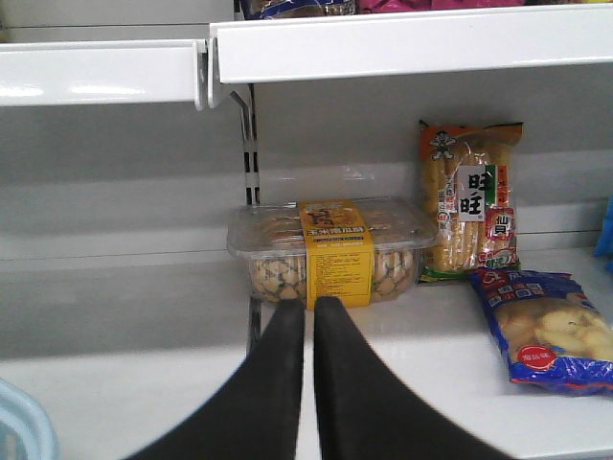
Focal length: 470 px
fingers to the blue bag seen at (546, 331) forward along the tool axis ... 27cm
L/R of the blue bag seen at (546, 331) w.r.t. gripper ... right
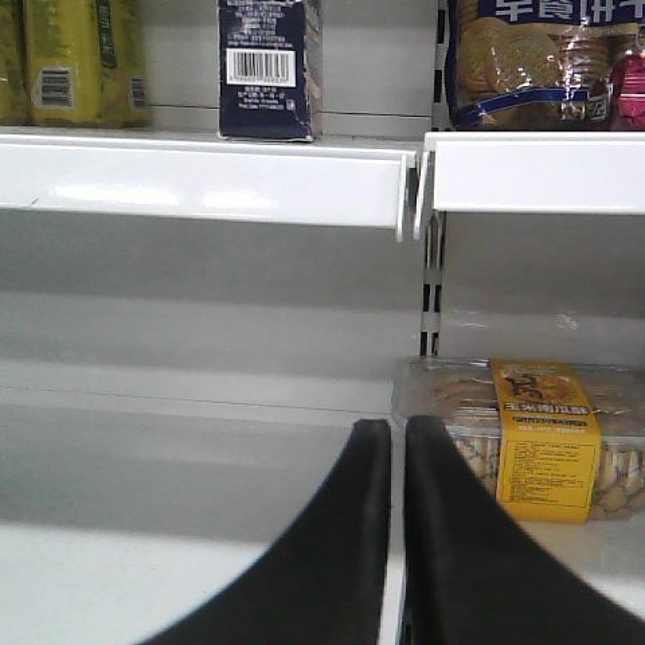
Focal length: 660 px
fingers to the upright cookie carton seen at (270, 69) forward along the tool axis ... 22cm
L/R of the upright cookie carton seen at (270, 69) w.r.t. gripper ... left
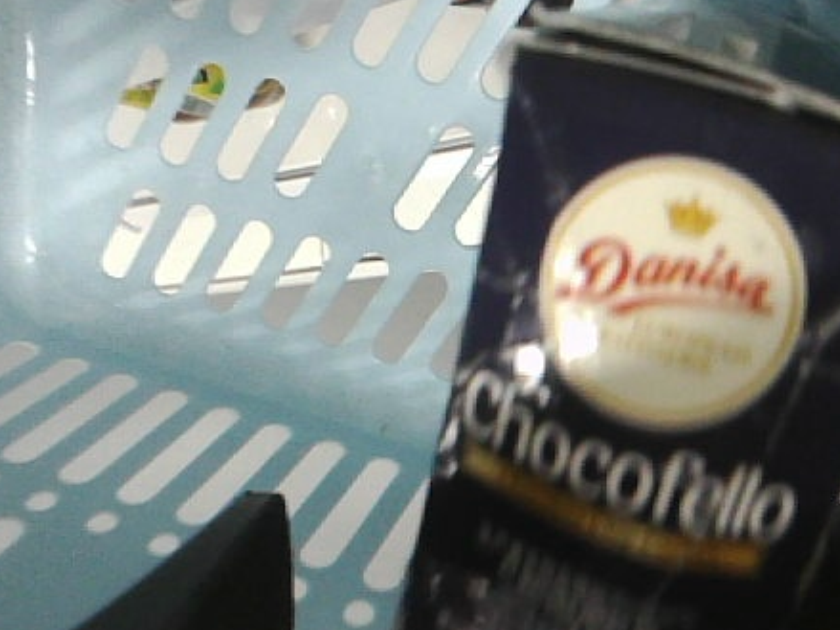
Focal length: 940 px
L/R of the cookies seen at (668, 449) w.r.t. gripper ... right
